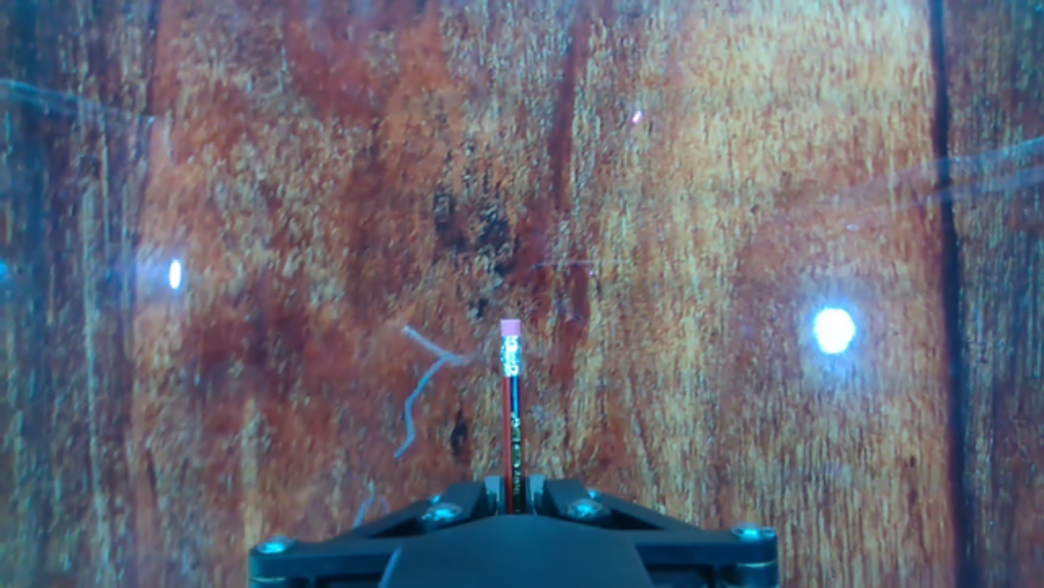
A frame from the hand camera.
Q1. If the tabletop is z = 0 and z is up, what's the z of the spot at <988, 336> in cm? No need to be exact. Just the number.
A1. 0

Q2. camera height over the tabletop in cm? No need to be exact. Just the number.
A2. 31

